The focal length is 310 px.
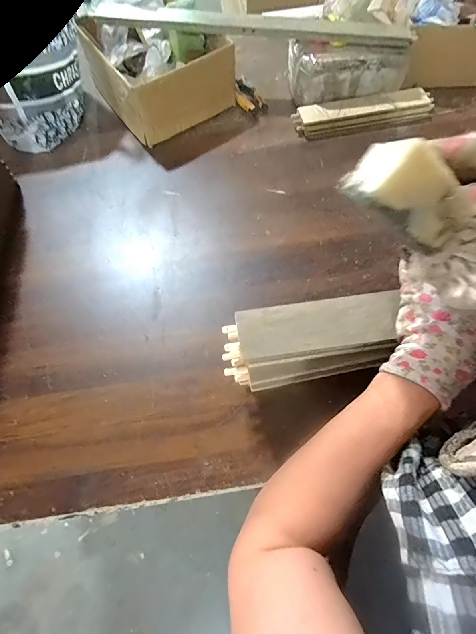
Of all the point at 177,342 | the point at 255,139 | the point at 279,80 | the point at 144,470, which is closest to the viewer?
the point at 144,470

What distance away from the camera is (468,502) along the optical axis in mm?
196

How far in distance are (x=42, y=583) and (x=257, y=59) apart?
162.6cm

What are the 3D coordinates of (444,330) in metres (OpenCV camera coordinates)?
(0.185, 0.013, 0.281)

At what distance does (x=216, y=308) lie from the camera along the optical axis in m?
0.52

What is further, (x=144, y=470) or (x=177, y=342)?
(x=177, y=342)

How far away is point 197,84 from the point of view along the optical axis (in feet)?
2.15

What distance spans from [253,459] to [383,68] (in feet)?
2.64

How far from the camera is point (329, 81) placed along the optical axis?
25.68 inches

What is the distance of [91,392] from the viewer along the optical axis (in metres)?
0.47

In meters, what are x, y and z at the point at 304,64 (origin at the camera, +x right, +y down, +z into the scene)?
(0.138, -0.526, 0.647)

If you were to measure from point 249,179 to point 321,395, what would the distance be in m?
0.45

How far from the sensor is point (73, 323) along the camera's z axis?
0.51 m

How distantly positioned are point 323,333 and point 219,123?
0.62 meters

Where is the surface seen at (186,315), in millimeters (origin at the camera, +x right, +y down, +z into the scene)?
(-87, -3, 517)

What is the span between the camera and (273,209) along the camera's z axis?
0.60 metres

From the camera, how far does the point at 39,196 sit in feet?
2.05

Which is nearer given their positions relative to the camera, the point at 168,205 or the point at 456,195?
the point at 456,195

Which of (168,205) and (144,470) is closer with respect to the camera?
(144,470)

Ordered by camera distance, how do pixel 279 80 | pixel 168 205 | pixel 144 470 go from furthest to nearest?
pixel 279 80 > pixel 168 205 > pixel 144 470

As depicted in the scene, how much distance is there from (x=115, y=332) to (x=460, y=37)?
104.2 cm

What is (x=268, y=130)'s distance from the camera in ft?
2.24

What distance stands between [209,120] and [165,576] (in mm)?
1376
